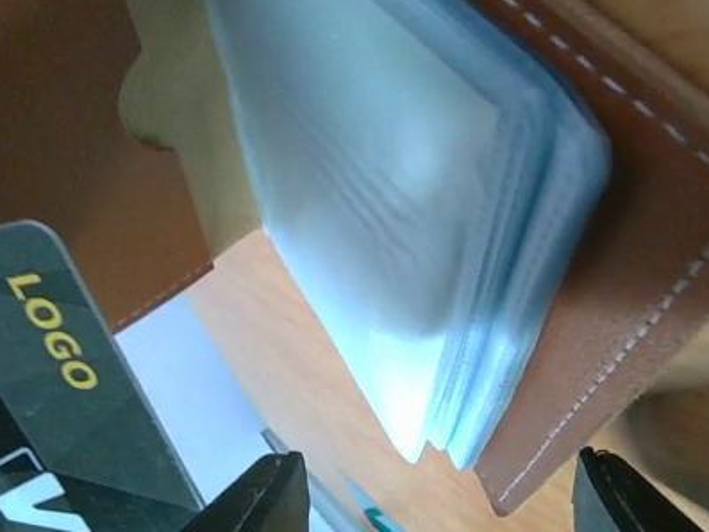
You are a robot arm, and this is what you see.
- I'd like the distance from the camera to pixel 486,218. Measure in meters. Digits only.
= 0.074
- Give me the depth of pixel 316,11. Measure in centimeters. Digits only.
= 8.2
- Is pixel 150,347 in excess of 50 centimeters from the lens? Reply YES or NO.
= YES
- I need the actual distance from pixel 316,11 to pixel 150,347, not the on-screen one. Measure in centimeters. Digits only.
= 64.0
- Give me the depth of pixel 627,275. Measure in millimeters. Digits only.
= 68
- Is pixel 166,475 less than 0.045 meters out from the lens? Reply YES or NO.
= NO
